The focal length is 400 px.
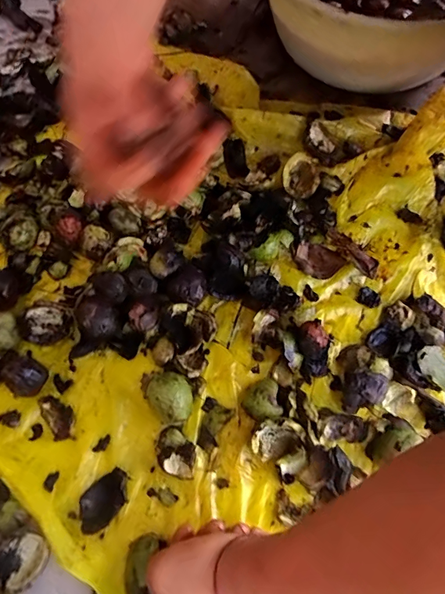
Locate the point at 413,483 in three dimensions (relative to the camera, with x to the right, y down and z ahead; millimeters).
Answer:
(84, 82, 178)

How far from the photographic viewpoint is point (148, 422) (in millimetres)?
406

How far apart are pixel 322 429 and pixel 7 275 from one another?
37.8cm

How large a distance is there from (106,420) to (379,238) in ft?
1.19

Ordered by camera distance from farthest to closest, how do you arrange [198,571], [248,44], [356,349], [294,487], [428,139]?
[248,44] > [428,139] > [356,349] > [294,487] > [198,571]

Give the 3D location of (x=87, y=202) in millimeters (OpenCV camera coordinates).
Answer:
(-159, -111, 473)

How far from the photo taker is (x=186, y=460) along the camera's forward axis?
0.38 meters

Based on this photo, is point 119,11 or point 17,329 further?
point 17,329

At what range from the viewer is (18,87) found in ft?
1.99

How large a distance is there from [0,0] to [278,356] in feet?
2.48

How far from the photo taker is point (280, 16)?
1.743 feet

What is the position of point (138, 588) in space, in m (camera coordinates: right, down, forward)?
(-0.070, 0.243, 0.336)

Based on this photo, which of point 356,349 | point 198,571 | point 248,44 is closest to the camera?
point 198,571

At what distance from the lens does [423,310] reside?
418 mm

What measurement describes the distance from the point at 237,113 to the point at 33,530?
508 millimetres

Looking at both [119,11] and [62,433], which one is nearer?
[119,11]

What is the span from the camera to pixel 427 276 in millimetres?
446

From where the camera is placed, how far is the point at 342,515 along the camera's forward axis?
208 millimetres

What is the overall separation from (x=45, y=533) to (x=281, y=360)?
10.30 inches

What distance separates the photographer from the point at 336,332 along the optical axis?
1.409 ft

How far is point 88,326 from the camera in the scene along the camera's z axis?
40.8 centimetres

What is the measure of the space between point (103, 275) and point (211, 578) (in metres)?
0.29

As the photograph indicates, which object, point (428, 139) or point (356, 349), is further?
point (428, 139)
